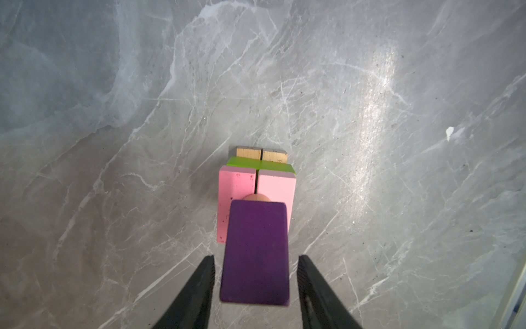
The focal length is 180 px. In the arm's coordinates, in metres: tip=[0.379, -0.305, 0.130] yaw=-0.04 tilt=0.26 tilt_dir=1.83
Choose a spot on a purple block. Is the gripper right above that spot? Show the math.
Purple block: pixel (256, 250)
Where the gripper would land: (254, 268)
Gap right in the image ~ 0.001 m
Gap up in the image ~ 0.014 m
Image right, in the arm's axes = (cos(yaw), sin(yaw)) = (cos(-0.04), sin(-0.04)) = (0.999, -0.040)
Image up, in the arm's axes = (-sin(yaw), cos(yaw)) = (0.040, 0.999)
Move = gap right * image right + gap up * image up = 0.001 * (0.999, -0.040) + 0.014 * (0.040, 0.999) = (0.002, 0.014) m
Target = tip + move = (0.379, -0.305) + (0.002, 0.014) = (0.381, -0.291) m
Distance to move = sqrt(0.002**2 + 0.014**2) = 0.014 m
Lined up (within 0.02 m)? 0.014 < 0.02, so yes
